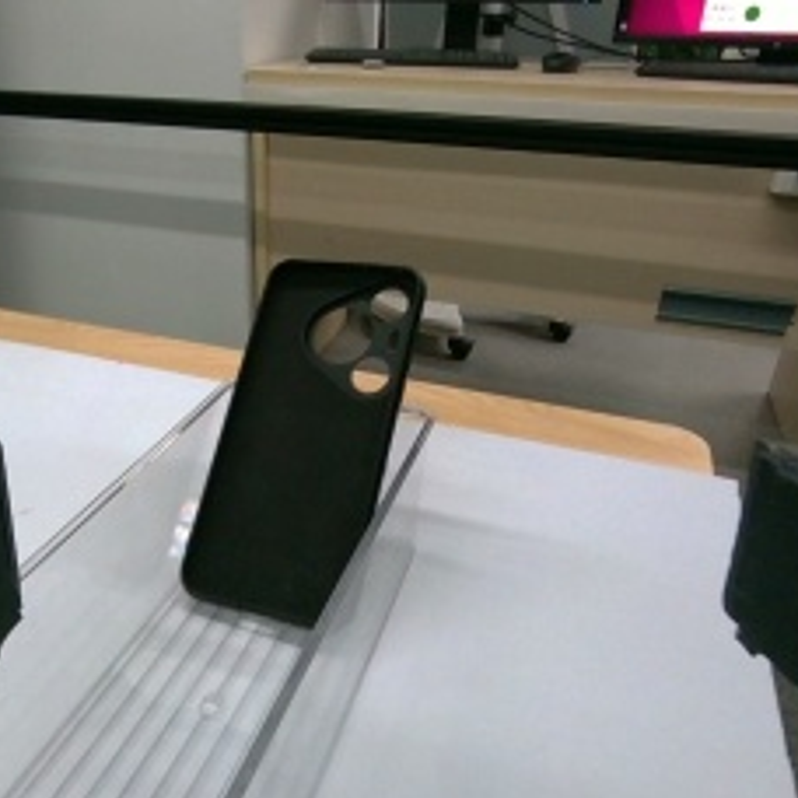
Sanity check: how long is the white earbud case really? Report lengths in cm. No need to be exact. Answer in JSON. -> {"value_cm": null}
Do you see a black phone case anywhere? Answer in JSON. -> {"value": true}
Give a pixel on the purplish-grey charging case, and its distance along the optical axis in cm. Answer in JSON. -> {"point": null, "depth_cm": null}
